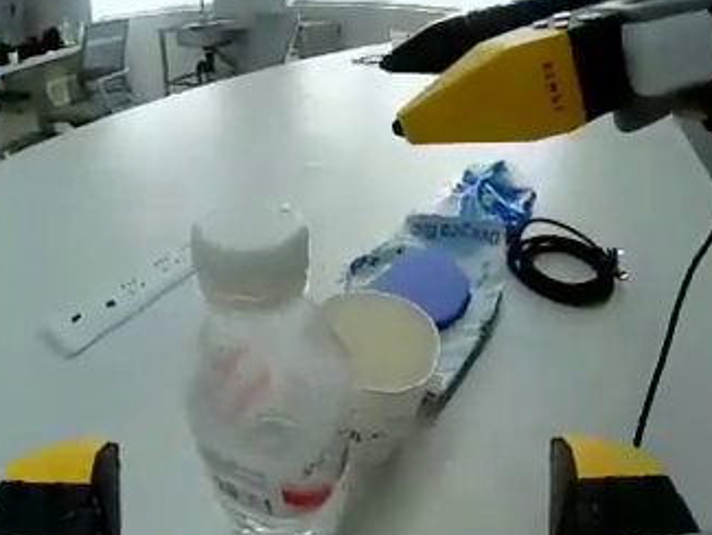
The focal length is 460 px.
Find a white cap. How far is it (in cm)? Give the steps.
Location: (246, 246)
Endpoints: (193, 255), (307, 255)
Apparent size = 307 − 193 = 114 px
Actual size ≈ 3.0 cm
Distance = focal length × actual size ÷ apparent size = 460 × 3.0 ÷ 114 = 12.1 cm
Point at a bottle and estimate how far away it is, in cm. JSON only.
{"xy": [270, 380], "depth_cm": 13.1}
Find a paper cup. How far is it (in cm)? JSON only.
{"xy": [388, 336], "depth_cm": 23.1}
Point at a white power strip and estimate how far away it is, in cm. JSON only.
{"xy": [71, 329], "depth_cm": 32.8}
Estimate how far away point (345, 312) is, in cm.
24.5
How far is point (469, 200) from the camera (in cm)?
45.1
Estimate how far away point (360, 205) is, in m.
0.517
